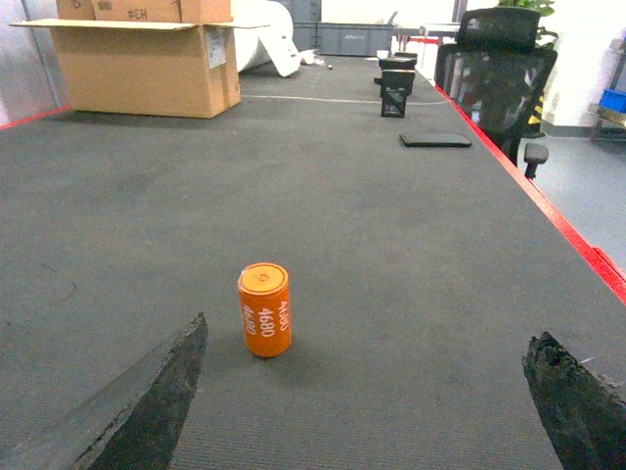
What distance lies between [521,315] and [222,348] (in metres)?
0.326

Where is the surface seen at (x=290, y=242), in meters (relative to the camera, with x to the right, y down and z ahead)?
(-0.041, -0.002, 0.561)

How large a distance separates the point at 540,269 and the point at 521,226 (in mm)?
128

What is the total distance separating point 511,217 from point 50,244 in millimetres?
702

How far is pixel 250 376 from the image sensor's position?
358 millimetres

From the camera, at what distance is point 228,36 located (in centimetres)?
121.1

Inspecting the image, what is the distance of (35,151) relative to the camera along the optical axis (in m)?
0.894

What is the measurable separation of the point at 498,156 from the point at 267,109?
739mm

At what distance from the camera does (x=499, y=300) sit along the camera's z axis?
1.511ft

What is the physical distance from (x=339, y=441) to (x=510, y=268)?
338 millimetres

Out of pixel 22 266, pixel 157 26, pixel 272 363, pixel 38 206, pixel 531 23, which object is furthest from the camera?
pixel 531 23

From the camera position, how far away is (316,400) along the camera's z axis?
33.9 cm

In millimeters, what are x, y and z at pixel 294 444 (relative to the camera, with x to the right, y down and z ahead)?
(-19, 156, 306)

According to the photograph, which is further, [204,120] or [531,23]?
[531,23]

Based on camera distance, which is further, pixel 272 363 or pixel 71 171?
pixel 71 171

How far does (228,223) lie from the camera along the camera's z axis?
0.607 meters

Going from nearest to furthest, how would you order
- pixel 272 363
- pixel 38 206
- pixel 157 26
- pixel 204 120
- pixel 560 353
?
pixel 560 353
pixel 272 363
pixel 38 206
pixel 157 26
pixel 204 120

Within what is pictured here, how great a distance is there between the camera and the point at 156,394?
77 mm

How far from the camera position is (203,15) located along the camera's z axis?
3.421 feet

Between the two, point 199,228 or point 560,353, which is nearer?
point 560,353

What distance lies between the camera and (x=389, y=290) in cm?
46.9

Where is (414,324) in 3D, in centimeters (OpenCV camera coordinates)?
(10.1, 8.6, 42.1)

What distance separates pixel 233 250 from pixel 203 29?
0.797 meters
